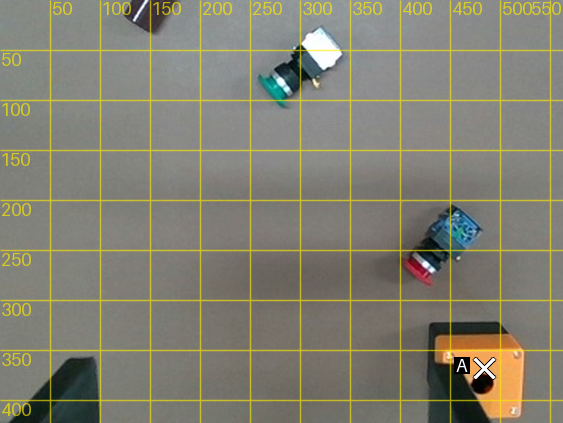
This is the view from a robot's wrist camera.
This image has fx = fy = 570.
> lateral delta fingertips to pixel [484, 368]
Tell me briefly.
Roughly 18.4cm to the right for pixel [484, 368].
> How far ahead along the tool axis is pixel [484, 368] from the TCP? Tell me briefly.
Around 34.8cm to go.
